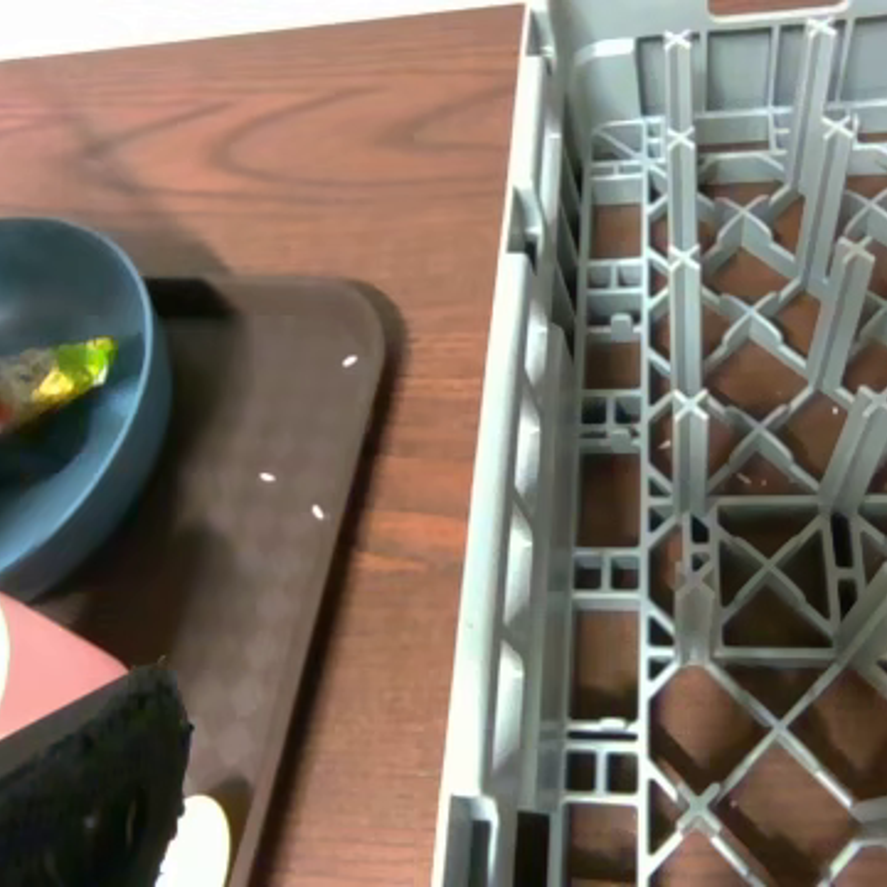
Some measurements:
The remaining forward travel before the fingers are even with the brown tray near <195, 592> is 197 mm.
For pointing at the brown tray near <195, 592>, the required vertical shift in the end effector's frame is down.
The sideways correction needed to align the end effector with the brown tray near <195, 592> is 151 mm to the left.
